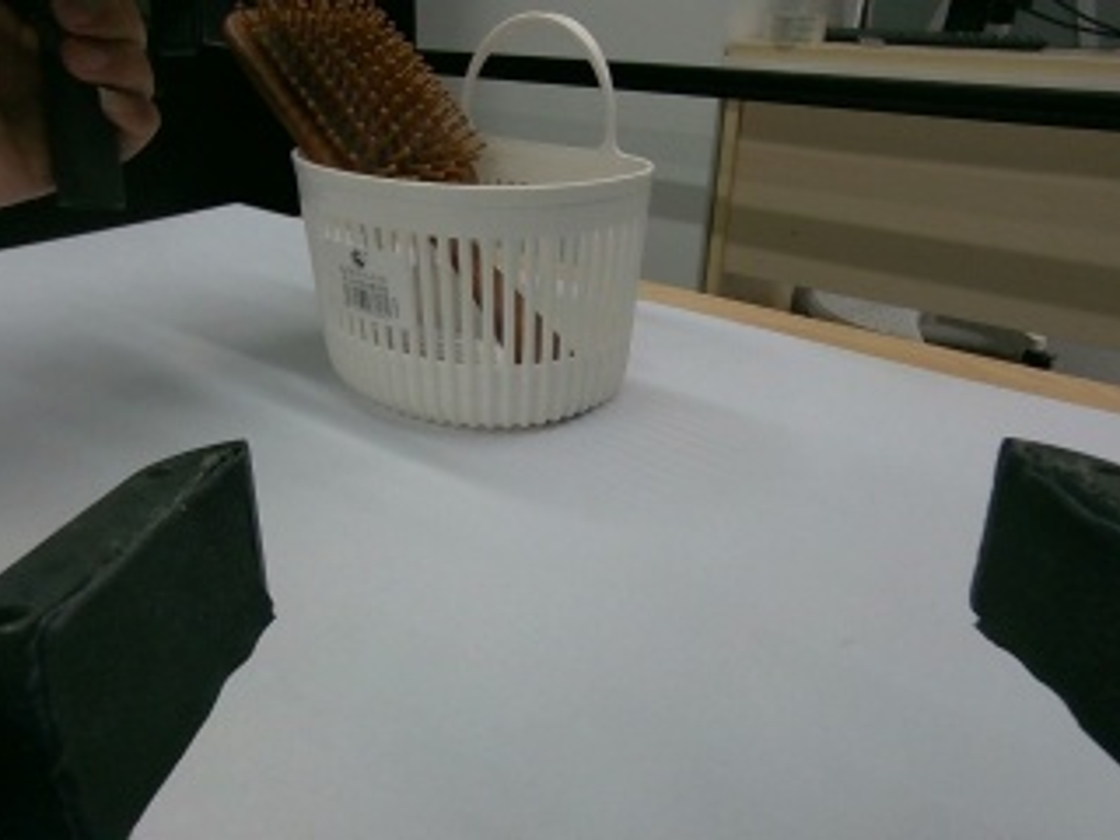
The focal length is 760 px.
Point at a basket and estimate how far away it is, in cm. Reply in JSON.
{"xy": [477, 316], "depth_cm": 28.9}
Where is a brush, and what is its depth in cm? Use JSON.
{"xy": [351, 89], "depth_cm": 33.3}
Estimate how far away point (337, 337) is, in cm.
33.1
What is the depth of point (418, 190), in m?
0.268
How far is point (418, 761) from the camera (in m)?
0.176
